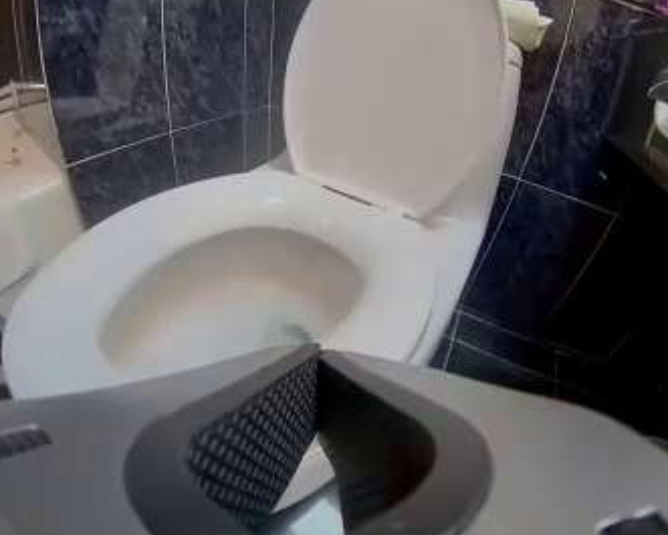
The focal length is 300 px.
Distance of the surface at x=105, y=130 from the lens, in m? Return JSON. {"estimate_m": 0.438}
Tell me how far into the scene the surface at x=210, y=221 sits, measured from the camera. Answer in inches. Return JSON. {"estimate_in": 16.1}
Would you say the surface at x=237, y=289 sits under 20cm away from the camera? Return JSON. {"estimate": false}
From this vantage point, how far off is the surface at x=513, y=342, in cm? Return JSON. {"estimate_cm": 77.7}
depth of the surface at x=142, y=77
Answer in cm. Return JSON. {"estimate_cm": 43.9}
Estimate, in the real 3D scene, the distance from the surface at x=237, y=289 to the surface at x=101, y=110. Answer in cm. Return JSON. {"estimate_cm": 40.6}
